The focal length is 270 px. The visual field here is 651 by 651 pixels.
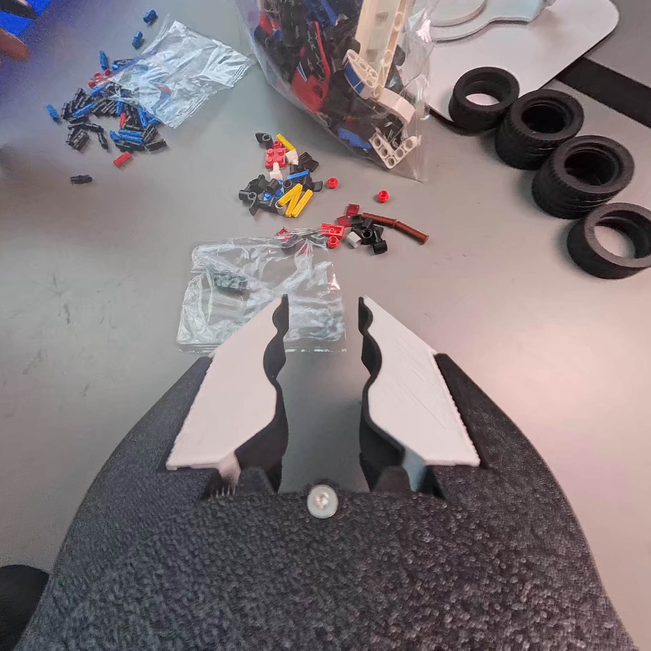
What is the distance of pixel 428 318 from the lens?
6.63 inches

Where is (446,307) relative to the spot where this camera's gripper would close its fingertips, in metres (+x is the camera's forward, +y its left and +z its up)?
(0.016, -0.075, -0.003)

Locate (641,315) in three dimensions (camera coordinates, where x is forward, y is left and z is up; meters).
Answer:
(0.154, -0.178, 0.006)

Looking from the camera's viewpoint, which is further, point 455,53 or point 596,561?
point 455,53

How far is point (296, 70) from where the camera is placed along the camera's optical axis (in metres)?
0.17

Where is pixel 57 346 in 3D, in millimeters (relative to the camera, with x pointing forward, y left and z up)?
(195, 192, -15)

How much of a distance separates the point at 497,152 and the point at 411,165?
0.192ft

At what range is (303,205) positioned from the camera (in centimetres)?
19.9

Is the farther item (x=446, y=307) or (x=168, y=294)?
(x=168, y=294)

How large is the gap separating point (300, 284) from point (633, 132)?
24.7 cm

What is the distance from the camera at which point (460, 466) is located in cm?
6.2

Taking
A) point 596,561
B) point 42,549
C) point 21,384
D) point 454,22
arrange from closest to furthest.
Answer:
point 596,561 < point 42,549 < point 21,384 < point 454,22

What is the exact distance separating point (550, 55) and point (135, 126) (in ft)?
1.12

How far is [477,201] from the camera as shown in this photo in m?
0.18

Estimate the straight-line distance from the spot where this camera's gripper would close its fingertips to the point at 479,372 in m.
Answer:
0.10

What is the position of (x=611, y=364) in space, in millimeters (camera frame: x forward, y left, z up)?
(149, -156, -21)

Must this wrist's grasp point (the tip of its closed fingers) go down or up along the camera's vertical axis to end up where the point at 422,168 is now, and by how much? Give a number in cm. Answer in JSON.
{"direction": "up", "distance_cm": 9.9}

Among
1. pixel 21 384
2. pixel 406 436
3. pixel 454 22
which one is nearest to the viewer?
pixel 406 436

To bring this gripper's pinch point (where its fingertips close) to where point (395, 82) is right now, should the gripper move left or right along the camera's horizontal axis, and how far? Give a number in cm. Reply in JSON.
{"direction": "right", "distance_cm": 4.5}

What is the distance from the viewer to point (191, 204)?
0.21 metres

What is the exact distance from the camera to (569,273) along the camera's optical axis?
0.17m

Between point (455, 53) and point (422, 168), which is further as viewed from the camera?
point (455, 53)

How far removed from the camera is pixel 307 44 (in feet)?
0.53

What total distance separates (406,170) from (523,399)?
0.17 metres

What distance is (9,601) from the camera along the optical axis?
139 mm

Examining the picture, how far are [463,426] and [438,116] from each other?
9.35 inches

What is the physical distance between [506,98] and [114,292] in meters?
0.31
